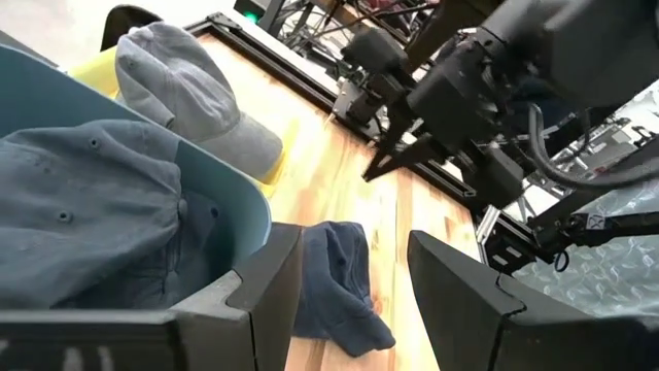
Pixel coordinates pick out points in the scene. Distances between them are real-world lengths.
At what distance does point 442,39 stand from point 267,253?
21.33 inches

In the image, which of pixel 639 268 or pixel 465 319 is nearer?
pixel 465 319

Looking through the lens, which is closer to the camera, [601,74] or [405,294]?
[601,74]

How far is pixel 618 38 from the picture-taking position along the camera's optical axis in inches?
6.94

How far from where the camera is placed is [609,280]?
2208 millimetres

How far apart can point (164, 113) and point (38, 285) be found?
0.762ft

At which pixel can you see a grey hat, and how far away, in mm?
(176, 82), 375 mm

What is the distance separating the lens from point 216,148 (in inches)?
16.53

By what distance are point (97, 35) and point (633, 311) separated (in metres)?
3.538

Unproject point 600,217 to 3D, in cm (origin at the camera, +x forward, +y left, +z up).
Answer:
(80.8, -66.0, -7.2)

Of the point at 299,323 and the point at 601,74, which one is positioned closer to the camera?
the point at 601,74

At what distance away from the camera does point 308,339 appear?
37.5 cm

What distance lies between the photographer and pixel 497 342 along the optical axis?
0.060 m

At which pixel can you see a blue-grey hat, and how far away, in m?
(94, 207), 0.214 m

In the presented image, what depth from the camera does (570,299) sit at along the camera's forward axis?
234.6 centimetres

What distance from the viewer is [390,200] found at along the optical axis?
672 mm

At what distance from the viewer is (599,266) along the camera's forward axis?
7.484 feet

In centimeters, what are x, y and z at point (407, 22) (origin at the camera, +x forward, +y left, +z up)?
(178.7, -40.7, 89.6)

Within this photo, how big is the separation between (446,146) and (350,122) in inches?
19.81
